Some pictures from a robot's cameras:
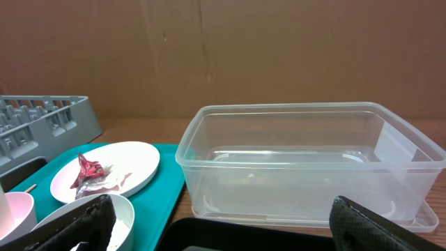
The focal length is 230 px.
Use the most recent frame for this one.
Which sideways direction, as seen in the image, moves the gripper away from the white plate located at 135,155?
Right
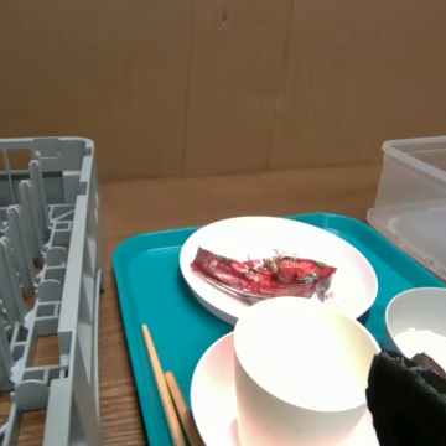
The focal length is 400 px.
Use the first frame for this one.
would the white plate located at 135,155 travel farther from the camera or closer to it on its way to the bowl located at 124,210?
Closer
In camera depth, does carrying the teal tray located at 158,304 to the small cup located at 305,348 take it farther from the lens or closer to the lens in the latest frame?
Closer
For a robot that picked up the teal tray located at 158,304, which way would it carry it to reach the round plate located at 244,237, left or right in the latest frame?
Right
